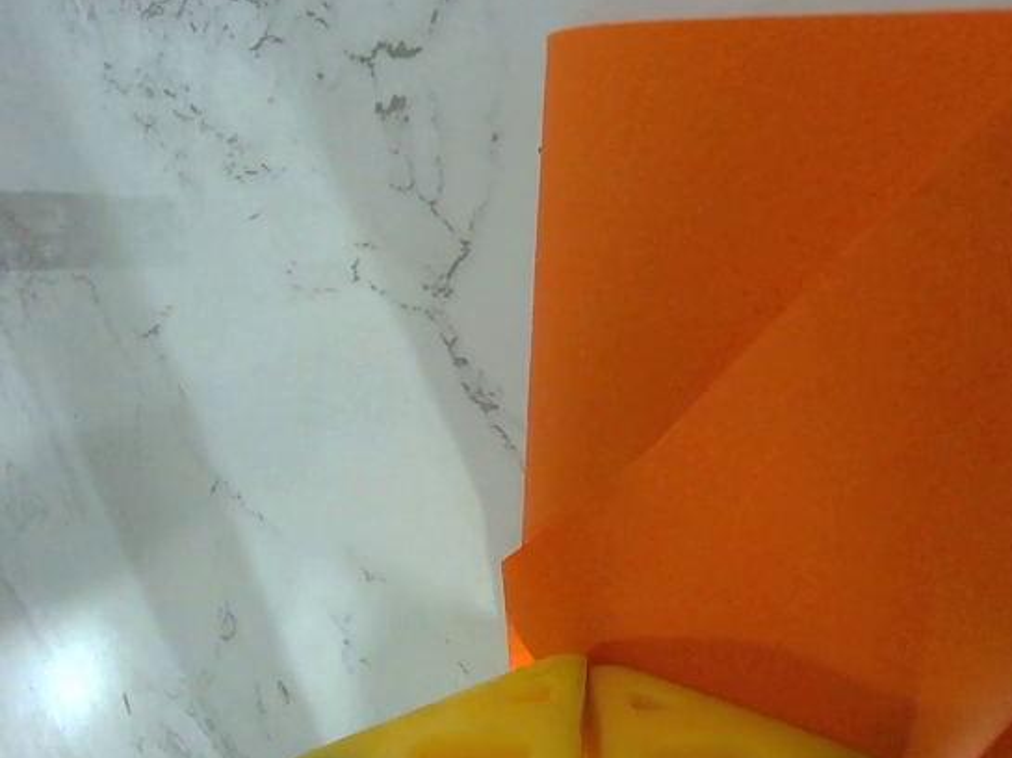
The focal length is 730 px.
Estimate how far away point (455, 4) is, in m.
0.085
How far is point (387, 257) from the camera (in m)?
0.104
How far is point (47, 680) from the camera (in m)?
0.336
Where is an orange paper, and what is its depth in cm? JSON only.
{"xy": [860, 411], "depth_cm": 6.2}
